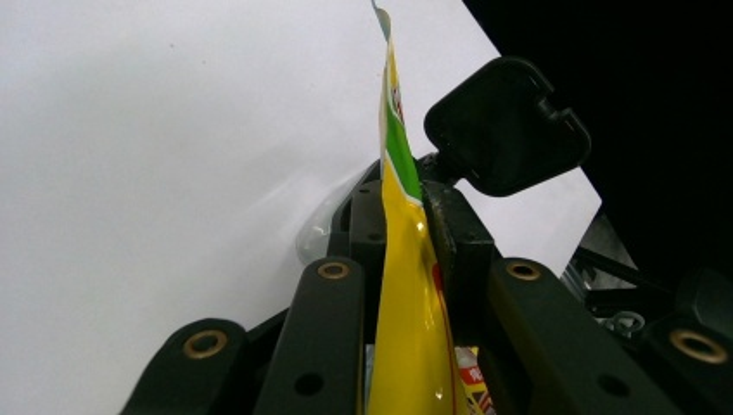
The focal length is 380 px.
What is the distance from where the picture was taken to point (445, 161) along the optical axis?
0.236 metres

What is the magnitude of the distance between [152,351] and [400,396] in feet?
0.649

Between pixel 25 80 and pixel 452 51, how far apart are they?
34.9 centimetres

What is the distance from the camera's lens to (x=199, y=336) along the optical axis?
62 millimetres

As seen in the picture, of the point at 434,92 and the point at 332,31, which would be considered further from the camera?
the point at 434,92

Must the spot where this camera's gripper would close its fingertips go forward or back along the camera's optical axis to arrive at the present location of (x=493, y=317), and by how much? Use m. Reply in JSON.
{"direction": "back", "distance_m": 0.033}

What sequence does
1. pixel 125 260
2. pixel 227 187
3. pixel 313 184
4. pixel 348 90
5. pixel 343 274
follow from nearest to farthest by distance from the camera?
pixel 343 274
pixel 125 260
pixel 227 187
pixel 313 184
pixel 348 90

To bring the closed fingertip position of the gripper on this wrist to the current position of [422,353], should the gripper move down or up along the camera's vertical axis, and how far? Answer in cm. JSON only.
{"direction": "down", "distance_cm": 2.8}

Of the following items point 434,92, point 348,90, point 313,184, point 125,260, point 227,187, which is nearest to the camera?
point 125,260

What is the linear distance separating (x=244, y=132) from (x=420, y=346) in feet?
0.760

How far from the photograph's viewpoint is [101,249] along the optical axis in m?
0.213

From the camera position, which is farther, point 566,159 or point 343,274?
point 566,159

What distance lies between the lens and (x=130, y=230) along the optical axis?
222mm

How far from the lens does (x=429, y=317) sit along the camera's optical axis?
0.264ft

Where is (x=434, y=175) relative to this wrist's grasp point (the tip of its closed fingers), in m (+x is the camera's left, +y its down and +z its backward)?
(-0.033, -0.022, -0.126)

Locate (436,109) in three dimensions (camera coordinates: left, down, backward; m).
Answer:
(-0.040, -0.056, -0.214)

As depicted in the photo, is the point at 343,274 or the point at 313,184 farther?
the point at 313,184

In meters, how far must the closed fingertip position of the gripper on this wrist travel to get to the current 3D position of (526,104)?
0.118

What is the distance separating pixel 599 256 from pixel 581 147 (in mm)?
1343

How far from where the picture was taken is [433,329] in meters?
0.079

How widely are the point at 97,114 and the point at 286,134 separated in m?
0.118

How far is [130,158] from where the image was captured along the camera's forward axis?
0.231m

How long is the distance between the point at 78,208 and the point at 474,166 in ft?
0.762

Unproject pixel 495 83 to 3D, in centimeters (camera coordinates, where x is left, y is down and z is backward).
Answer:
(-6.5, -6.2, -18.9)

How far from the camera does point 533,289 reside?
0.070 meters

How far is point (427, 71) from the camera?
369mm

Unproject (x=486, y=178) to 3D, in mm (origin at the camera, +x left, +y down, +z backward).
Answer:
(-74, -18, -231)
